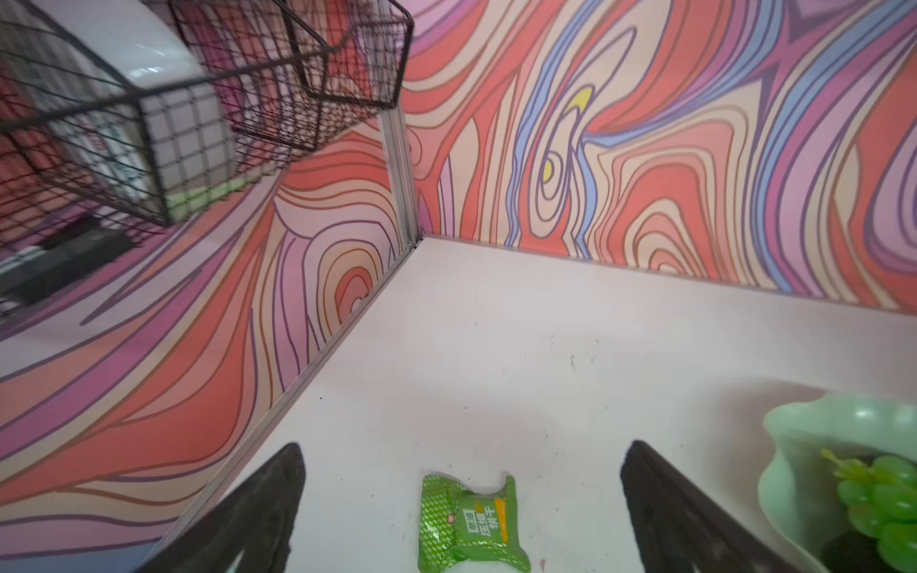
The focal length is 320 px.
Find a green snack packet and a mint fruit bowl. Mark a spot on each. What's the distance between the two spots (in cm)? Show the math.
Green snack packet: at (469, 524), depth: about 26.8 cm
Mint fruit bowl: at (797, 480), depth: about 25.9 cm
Gap across the image: about 26.8 cm
Depth gap = 26.8 - 25.9 = 0.9 cm
Distance = sqrt(gap across the image^2 + depth gap^2) = sqrt(26.8^2 + 0.9^2) = 26.8 cm
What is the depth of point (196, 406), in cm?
34.5
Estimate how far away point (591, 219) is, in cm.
54.8
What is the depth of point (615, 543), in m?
0.27
